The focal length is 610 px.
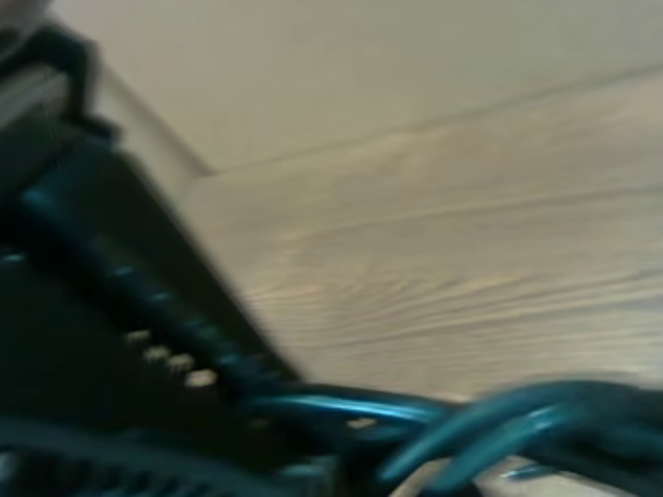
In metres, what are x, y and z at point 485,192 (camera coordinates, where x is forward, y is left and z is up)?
(0.640, -0.167, 0.060)

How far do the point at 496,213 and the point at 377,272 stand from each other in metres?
0.147

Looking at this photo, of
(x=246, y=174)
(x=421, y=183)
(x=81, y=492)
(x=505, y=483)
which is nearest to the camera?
(x=81, y=492)

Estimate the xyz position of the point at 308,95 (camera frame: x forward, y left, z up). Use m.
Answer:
(0.854, 0.029, 0.212)

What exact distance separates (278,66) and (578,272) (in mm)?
510

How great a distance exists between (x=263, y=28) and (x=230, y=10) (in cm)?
4.7

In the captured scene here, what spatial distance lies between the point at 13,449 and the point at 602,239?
1.651ft

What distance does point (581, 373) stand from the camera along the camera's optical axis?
1.451 ft

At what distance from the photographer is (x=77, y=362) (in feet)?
0.287

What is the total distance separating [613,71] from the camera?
62.0 cm

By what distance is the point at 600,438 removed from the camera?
7.2cm

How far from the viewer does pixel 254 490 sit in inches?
3.85

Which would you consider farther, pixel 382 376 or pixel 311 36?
pixel 311 36

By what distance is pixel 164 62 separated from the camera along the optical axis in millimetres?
931

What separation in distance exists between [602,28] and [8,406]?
0.645m

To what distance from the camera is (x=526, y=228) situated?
0.569 meters

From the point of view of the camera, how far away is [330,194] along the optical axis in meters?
0.836

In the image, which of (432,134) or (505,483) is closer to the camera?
(505,483)

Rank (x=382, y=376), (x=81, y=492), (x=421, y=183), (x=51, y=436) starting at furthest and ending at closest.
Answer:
(x=421, y=183)
(x=382, y=376)
(x=81, y=492)
(x=51, y=436)

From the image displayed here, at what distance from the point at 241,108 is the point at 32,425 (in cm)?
89.7

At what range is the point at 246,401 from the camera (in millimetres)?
102

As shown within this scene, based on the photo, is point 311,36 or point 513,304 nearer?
point 513,304

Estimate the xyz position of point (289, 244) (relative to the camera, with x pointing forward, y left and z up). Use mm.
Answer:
(821, 53, 4)
